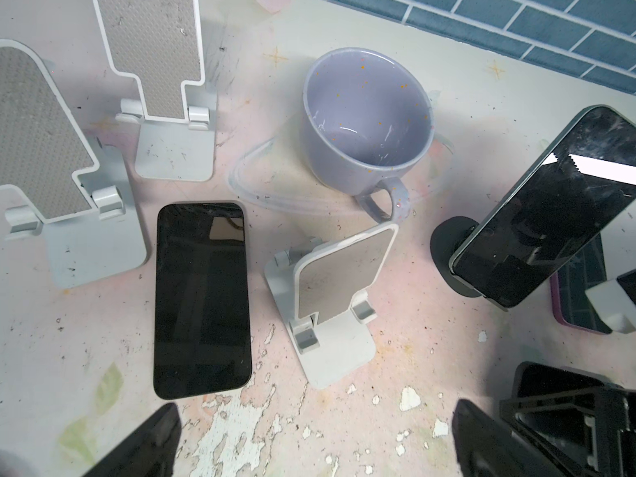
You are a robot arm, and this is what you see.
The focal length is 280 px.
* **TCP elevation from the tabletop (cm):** 15
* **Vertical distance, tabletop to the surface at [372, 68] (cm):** 7
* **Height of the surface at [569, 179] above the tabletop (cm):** 11
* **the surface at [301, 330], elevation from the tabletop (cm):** 3
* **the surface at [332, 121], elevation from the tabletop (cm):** 2
